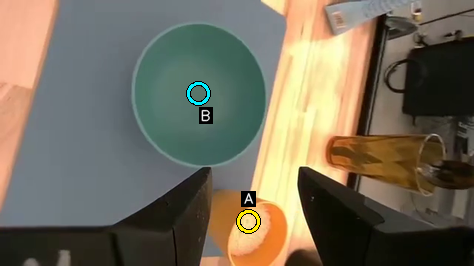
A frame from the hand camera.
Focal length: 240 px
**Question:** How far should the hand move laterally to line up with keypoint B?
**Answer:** Taken left-right from the claw, keypoint B is located 6.0 cm left.

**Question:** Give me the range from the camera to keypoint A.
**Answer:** The distance between the lens and keypoint A is 27.5 cm.

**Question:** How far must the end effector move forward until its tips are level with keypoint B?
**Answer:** The along-axis distance from the fingertips to keypoint B works out to 21.9 cm.

